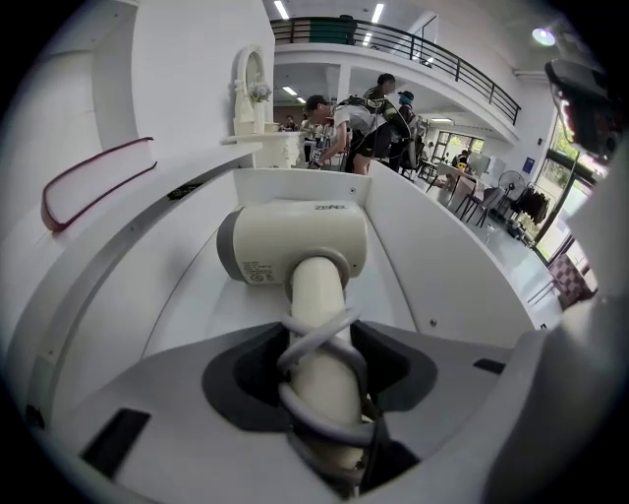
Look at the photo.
[request] camera to the spot at pixel x=444, y=180 distance pls
[centimetres] Roughly is fine. Use a full sentence.
[reply] From the lens, the spot at pixel x=444, y=180 is about 321 cm away.
[request] Estimate depth: the drawer floor at x=211, y=295. [centimetres] Roughly is fine. Use a full sentence.
[reply] Along the camera's viewing axis, the drawer floor at x=211, y=295 is 14 cm out.
[request] Along the viewing direction, how far away is the spot at pixel x=422, y=213? [centimetres] Roughly is fine. Use a full sentence.
[reply] The picture puts the spot at pixel x=422, y=213 at a depth of 13 cm.
